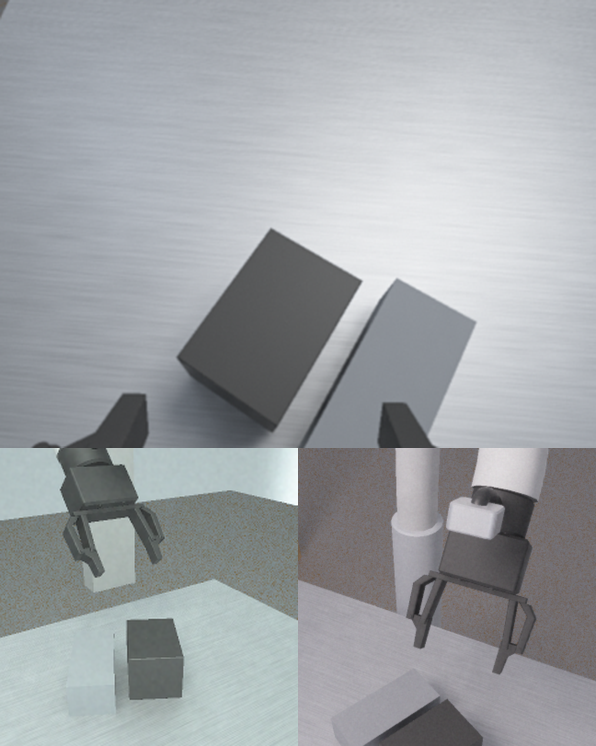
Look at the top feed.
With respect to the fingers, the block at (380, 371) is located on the right.
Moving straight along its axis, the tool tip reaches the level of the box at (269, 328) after 0.087 m.
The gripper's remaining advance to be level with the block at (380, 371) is 0.089 m.
